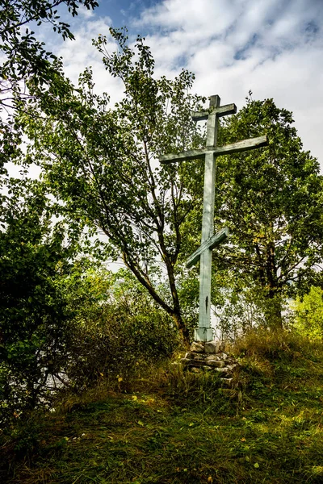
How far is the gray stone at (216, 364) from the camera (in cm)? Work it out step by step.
Opposite edges: (207, 363), (225, 365)
Real span: about 29.4 cm
Span in the image = sqrt((225 - 207)^2 + (365 - 363)^2) = 18 px
Focal length: about 320 px
Distance from the camera = focal length * real span / span in the image = 320 * 29.4 / 18 = 522.7 cm
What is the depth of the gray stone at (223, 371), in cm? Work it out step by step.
Opposite edges: (215, 372), (229, 370)
Real span: about 21.9 cm
Span in the image = sqrt((229 - 215)^2 + (372 - 370)^2) = 14 px
Distance from the camera = focal length * real span / span in the image = 320 * 21.9 / 14 = 500.6 cm
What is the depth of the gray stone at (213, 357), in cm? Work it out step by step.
Opposite edges: (206, 358), (219, 358)
Real span: about 22.4 cm
Span in the image = 219 - 206 = 13 px
Distance from the camera = focal length * real span / span in the image = 320 * 22.4 / 13 = 551.4 cm
